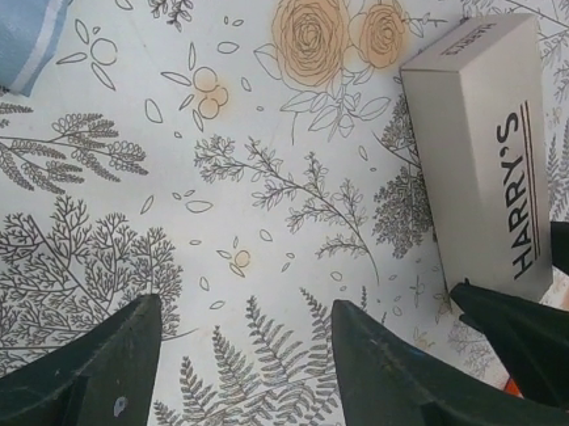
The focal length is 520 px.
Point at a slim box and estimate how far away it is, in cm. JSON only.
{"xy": [473, 85], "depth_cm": 21.7}
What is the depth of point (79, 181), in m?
0.16
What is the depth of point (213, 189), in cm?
19.4
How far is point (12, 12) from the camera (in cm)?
12.8
